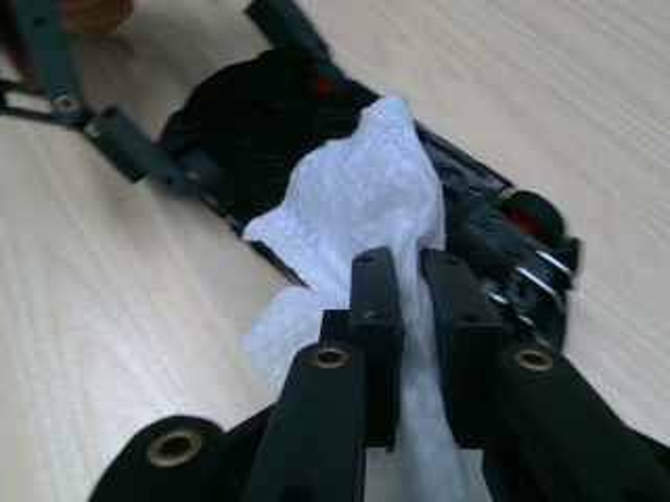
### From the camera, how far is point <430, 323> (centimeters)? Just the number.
8.5

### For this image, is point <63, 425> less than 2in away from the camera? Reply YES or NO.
NO

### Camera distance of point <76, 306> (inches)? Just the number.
6.3

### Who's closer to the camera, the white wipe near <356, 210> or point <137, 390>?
white wipe near <356, 210>

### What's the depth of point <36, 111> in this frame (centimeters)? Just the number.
14.3

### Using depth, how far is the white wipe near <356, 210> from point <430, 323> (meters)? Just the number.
0.027

